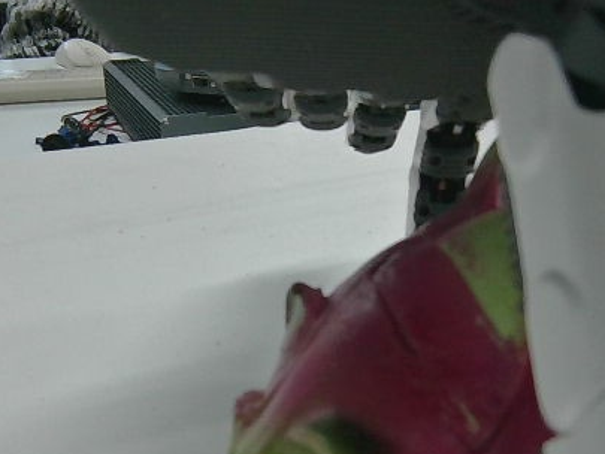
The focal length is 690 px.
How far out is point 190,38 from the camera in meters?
0.09

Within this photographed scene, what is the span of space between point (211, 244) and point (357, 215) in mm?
77

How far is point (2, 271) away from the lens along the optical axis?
0.955 ft

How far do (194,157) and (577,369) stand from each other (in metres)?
0.36

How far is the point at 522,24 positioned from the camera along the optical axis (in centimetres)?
7.5

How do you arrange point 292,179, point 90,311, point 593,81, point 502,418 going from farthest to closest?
point 292,179 → point 90,311 → point 502,418 → point 593,81

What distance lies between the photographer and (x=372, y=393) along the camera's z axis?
0.09m

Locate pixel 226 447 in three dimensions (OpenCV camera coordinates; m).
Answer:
(-0.023, 0.065, 0.203)

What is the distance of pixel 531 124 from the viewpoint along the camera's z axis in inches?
2.87

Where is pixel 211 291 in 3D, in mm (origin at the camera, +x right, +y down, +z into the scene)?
(-37, 26, 280)

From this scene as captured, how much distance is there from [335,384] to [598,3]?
5.4cm

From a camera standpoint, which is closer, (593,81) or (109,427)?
(593,81)

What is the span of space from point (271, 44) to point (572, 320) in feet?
0.16

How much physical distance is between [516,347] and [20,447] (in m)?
0.17

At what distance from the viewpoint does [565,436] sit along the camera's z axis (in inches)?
2.75

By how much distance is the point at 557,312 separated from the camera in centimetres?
6.9

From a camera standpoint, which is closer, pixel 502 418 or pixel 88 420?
pixel 502 418

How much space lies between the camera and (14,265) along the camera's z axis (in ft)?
0.97

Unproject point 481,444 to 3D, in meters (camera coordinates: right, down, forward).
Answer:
(0.024, 0.029, 0.090)

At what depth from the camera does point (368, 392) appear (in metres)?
0.09

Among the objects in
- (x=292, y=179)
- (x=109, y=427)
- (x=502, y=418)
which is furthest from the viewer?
(x=292, y=179)

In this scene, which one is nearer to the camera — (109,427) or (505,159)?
(505,159)

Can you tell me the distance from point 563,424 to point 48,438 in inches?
6.89
